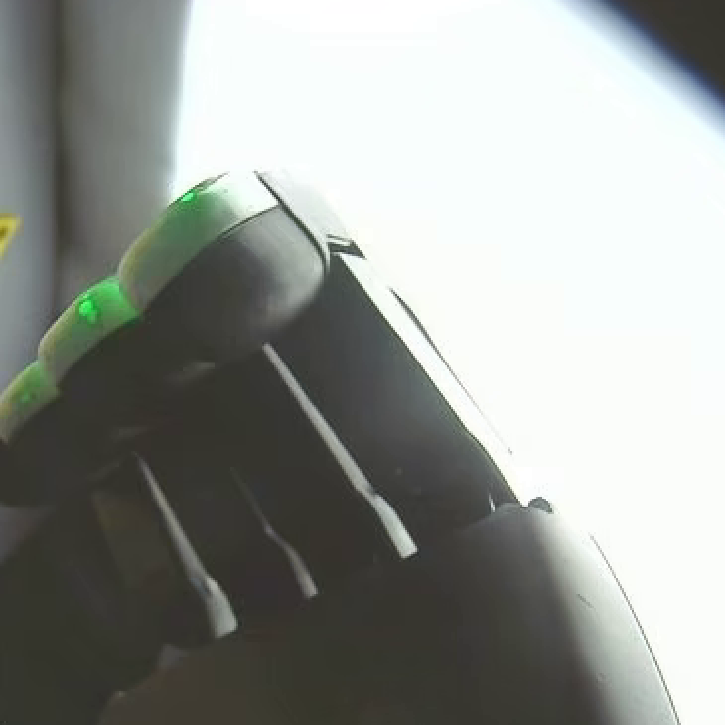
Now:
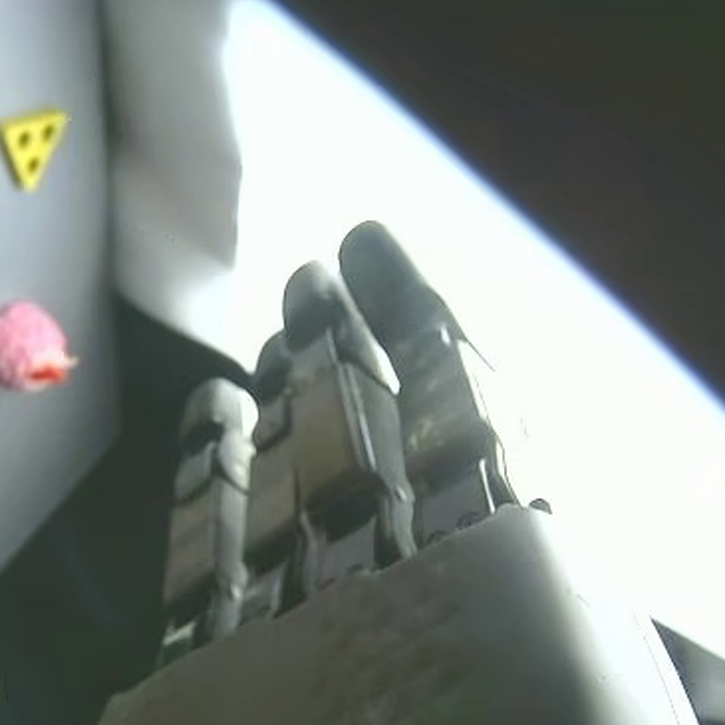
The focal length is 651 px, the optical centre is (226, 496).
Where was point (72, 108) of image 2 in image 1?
[25, 213]
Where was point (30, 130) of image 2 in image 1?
out of view
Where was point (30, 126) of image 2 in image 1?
out of view
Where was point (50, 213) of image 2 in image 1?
out of view
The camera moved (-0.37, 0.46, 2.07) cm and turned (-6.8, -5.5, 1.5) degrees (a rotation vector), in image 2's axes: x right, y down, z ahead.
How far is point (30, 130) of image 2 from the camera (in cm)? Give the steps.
In image 1: out of view, so can't triangulate
Depth by eye ≈ 40.3 cm
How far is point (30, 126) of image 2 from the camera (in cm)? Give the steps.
In image 1: out of view, so can't triangulate
Depth by eye ≈ 40.2 cm
